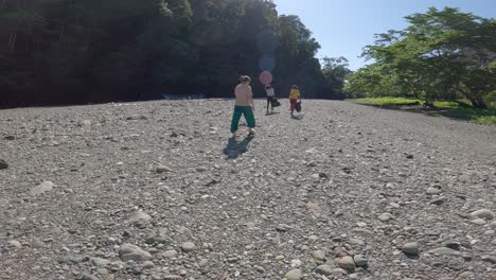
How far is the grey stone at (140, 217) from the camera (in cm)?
501.0
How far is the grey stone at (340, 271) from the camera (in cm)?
399.2
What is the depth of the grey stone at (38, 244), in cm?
435.0
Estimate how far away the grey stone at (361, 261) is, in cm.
413.7
